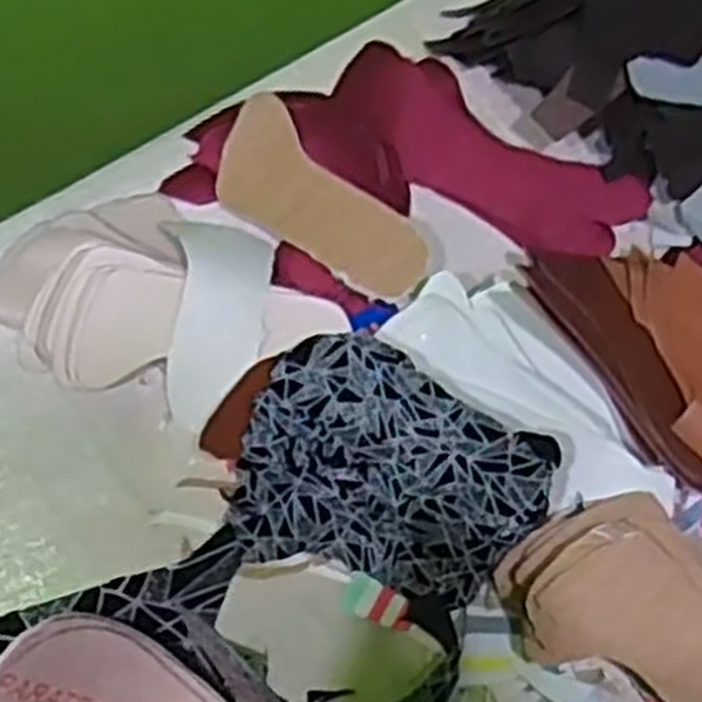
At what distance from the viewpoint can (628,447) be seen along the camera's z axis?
1.974 feet

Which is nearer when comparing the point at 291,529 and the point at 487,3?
the point at 291,529

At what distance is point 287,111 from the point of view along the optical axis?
0.718m

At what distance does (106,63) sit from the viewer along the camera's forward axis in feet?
3.619

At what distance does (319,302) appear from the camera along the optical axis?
0.668 meters

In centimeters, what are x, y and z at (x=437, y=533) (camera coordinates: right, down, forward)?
(4.8, 10.3, 57.8)

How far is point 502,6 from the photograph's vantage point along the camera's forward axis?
76.0 centimetres

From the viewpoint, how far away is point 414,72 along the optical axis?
0.765 metres

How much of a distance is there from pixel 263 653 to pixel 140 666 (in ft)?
1.069

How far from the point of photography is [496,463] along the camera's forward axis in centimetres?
57.3

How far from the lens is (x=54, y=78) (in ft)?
3.652

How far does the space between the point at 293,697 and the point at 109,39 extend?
2.419 ft

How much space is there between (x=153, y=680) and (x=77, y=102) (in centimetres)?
95.0

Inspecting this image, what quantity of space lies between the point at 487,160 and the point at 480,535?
0.901ft

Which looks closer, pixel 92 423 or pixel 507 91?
pixel 92 423

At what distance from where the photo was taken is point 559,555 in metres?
0.556

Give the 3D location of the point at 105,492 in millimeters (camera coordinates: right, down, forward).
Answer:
(-151, 88, 634)

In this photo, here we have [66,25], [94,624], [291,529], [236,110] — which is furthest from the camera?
[66,25]

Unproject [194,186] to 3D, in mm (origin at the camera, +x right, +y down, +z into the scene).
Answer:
(-105, -106, 730)

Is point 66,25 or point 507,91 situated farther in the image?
point 66,25

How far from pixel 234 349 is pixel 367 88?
0.727ft

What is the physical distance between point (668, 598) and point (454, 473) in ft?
0.440

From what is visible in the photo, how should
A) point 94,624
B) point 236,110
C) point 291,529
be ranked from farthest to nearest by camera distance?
point 236,110, point 291,529, point 94,624
